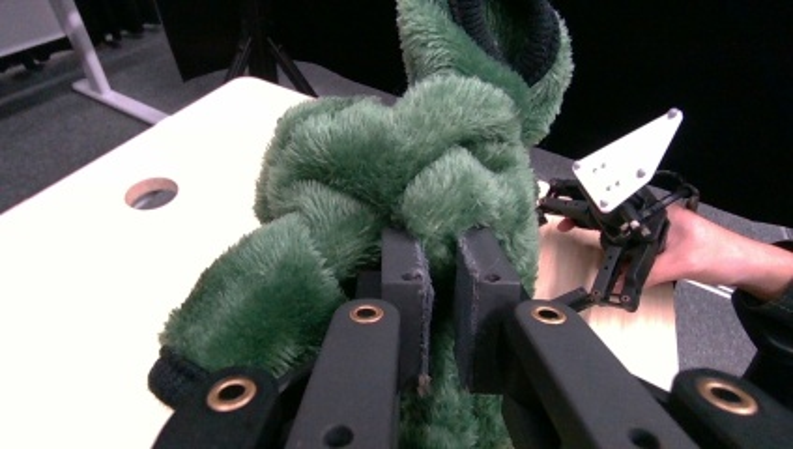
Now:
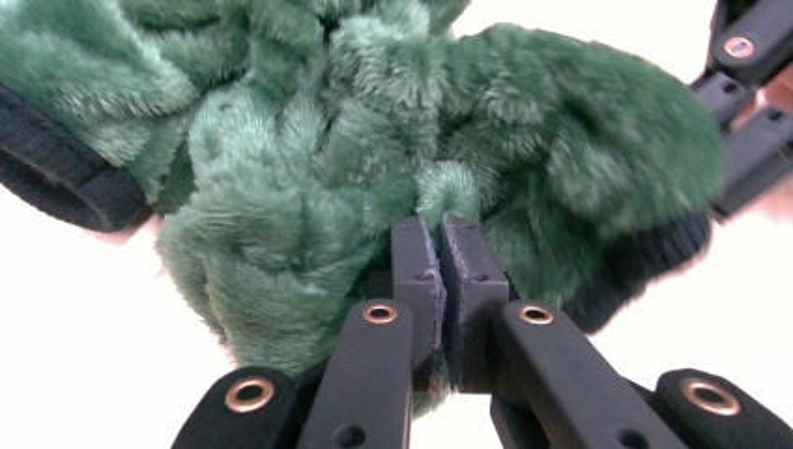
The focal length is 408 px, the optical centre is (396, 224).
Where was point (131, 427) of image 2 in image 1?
out of view
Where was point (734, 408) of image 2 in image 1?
on the gripper
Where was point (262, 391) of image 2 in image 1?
on the gripper
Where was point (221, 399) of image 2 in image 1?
on the gripper
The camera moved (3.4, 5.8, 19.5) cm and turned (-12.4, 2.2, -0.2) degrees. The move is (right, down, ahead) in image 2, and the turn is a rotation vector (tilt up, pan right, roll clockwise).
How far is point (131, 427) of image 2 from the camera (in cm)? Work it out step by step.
Same point in image 1: out of view, so can't triangulate
Depth by eye ~ 9.7 cm
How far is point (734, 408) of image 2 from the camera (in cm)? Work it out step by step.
Same point in image 1: it moves with the camera, so can't triangulate
Depth by eye ~ 5.0 cm
